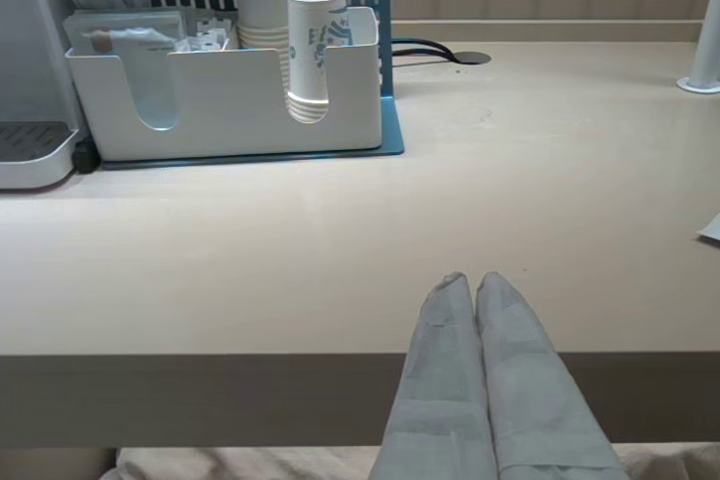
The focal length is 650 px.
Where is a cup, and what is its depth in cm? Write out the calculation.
Position in the image: (318, 4)
Edges: (289, 44), (348, 44)
Span in the image = 348 − 289 = 59 px
Physical span ≈ 5.3 cm
Depth = focal length × physical span ÷ span in the image = 650 × 5.3 ÷ 59 = 58.4 cm
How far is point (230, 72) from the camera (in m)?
0.585
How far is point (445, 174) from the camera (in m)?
0.616
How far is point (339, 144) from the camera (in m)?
0.641
